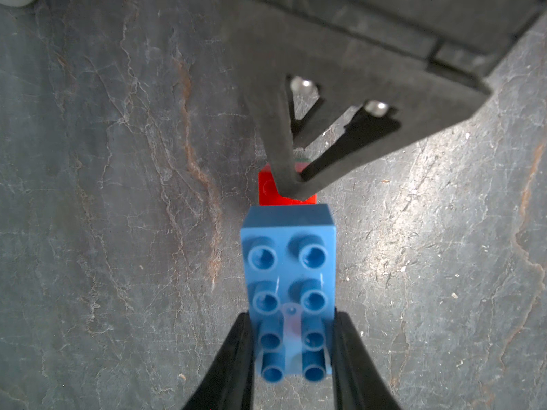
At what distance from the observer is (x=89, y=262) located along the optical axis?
0.720ft

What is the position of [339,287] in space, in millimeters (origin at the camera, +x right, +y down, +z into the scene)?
(60, 69, 203)

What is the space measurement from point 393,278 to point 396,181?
8.2 cm

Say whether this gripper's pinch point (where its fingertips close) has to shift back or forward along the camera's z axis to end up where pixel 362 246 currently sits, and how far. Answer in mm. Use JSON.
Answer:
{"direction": "forward", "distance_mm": 94}

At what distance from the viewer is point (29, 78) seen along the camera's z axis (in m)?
0.179

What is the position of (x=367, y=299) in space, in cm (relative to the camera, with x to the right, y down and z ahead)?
(8.6, 8.0, 20.4)

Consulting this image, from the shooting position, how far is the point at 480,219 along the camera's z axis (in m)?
0.174

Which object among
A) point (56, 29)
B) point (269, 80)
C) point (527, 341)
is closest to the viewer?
point (269, 80)

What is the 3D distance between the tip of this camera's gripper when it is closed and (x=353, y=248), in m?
0.114

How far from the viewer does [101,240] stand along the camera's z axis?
212mm

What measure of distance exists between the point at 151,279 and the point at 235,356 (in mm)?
177

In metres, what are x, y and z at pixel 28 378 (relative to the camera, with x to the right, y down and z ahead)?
(-0.256, 0.171, 0.267)

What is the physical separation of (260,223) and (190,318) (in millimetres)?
191

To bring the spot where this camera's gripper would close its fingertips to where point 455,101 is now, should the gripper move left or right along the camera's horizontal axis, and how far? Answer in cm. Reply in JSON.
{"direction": "right", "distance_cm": 3.6}

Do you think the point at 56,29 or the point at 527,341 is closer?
the point at 56,29

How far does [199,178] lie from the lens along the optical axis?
0.616 ft

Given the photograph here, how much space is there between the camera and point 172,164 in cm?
18.7

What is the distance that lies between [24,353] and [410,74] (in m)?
0.388

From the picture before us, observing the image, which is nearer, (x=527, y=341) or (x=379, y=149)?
(x=379, y=149)

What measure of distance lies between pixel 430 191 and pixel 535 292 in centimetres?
13.7

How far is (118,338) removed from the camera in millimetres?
241

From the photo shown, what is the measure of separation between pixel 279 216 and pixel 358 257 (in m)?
0.139

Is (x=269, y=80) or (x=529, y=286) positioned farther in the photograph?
(x=529, y=286)

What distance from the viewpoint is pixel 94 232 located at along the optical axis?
21.0 cm

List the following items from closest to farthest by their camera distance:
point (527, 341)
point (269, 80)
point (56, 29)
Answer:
point (269, 80) < point (56, 29) < point (527, 341)

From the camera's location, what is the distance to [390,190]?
0.575 ft

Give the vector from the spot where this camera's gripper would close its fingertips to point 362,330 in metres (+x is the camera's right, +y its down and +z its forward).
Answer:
(0.077, 0.063, 0.117)
